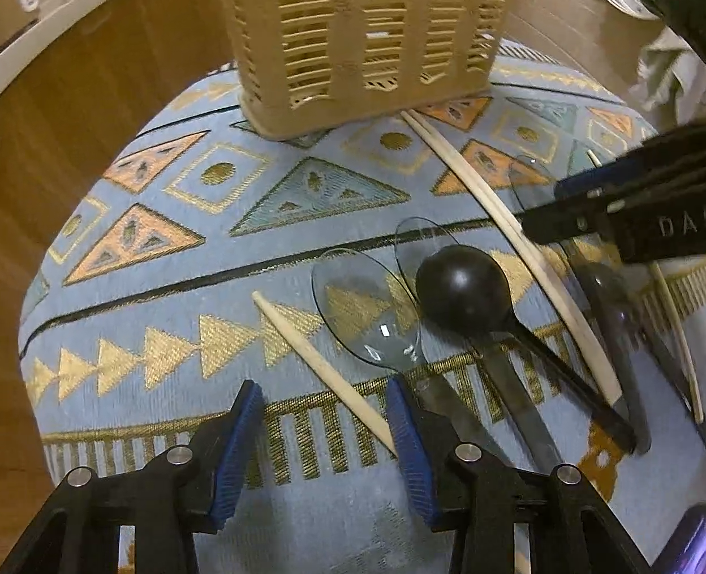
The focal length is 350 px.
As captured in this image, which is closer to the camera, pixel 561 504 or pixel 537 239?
pixel 561 504

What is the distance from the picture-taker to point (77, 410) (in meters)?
0.115

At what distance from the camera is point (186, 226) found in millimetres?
160

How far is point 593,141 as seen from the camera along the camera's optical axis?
0.710ft

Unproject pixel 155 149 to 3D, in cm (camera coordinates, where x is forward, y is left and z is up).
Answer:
(18.8, 12.6, 9.2)

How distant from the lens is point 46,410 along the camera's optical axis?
113mm

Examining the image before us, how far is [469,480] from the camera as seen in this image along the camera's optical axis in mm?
69

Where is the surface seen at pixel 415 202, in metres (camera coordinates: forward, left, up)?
(0.170, -0.032, 0.042)

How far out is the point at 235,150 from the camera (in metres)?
0.185

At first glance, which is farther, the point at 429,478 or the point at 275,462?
the point at 275,462

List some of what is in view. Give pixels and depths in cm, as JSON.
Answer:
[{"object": "single pale wooden chopstick", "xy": [321, 364], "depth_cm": 12.8}, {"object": "black plastic spoon", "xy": [468, 291], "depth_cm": 13.1}]

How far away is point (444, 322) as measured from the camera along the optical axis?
0.133 m

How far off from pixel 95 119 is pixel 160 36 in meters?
0.424

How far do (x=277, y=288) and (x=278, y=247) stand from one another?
0.068ft

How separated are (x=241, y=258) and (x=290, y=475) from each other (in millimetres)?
96

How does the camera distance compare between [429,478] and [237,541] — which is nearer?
[429,478]

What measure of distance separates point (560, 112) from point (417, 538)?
1.022 feet

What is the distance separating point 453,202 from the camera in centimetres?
17.2
